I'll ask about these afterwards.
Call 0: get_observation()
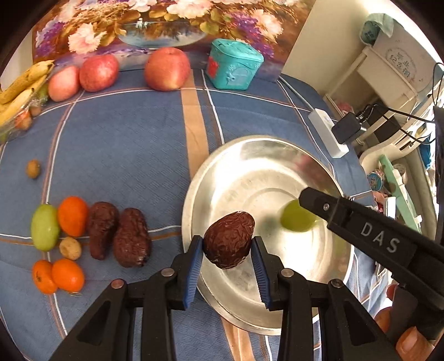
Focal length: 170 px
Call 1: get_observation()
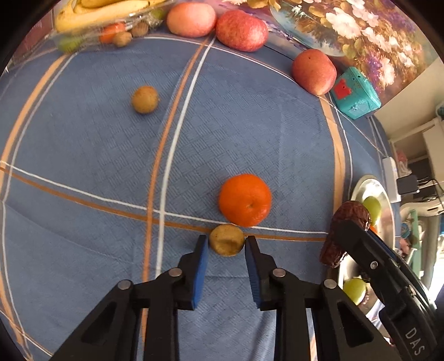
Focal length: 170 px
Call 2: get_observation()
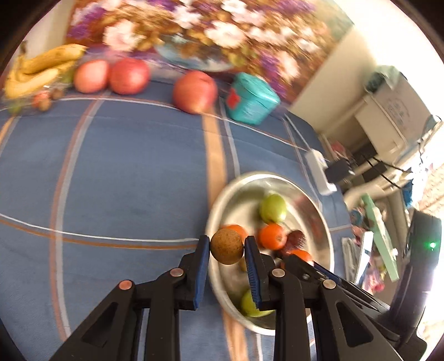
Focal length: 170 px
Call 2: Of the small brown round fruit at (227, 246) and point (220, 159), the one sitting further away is point (220, 159).
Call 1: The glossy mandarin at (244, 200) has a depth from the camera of 4.5 in.
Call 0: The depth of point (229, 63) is 8.4 in.
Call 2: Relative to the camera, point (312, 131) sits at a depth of 20.5 in.
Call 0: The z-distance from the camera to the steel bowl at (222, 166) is 7.0 in.
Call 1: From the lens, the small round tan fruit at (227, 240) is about 4.6 in away.
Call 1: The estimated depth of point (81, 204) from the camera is 3.9 in.
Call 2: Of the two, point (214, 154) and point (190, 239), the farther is point (214, 154).
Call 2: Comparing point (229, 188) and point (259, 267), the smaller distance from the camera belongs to point (259, 267).
